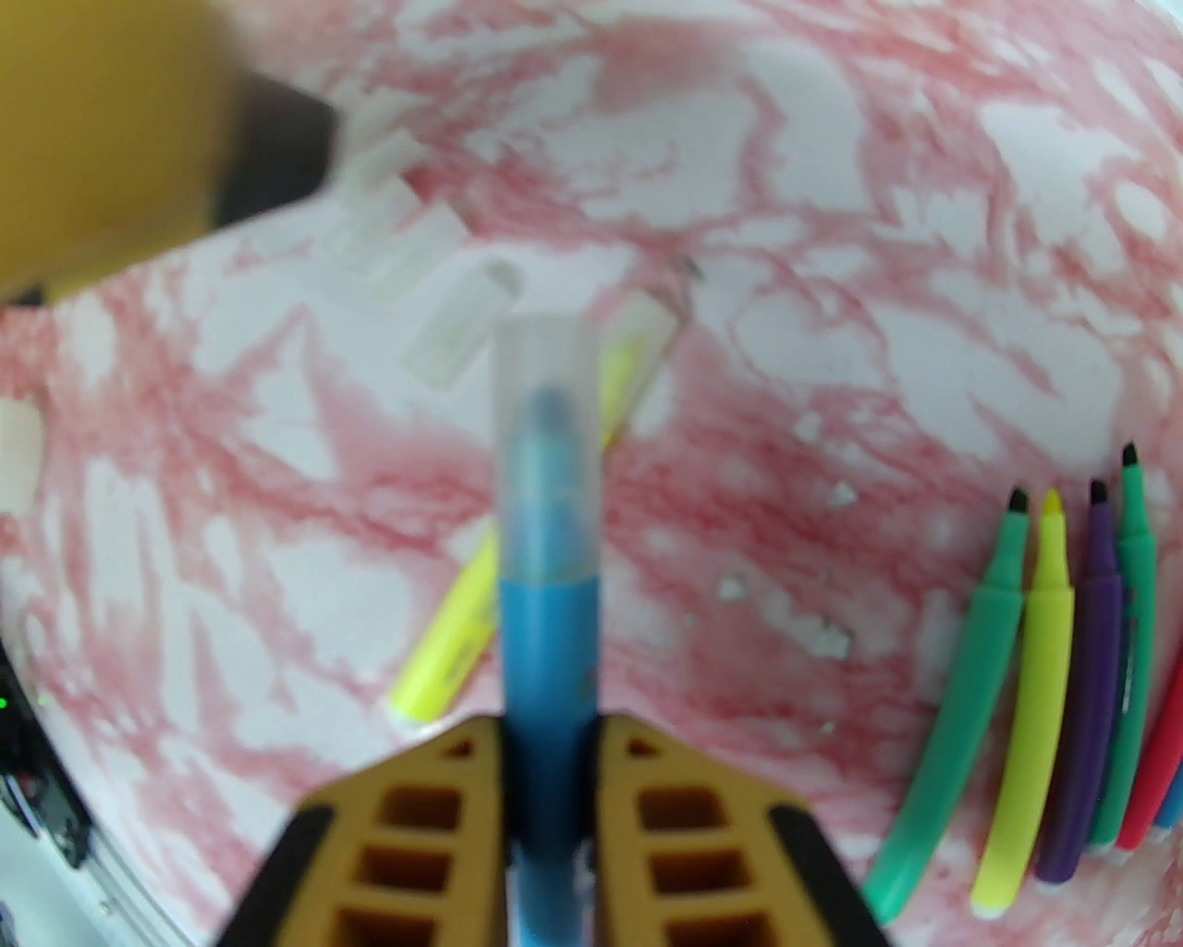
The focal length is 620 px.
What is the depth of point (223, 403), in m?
0.210
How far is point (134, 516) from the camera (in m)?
0.218
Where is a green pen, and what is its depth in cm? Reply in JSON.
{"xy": [995, 607], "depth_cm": 11.4}
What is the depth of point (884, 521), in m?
0.138
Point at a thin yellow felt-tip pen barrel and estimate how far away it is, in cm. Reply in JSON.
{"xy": [462, 629], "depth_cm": 15.1}
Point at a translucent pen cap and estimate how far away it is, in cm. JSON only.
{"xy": [543, 360], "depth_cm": 8.1}
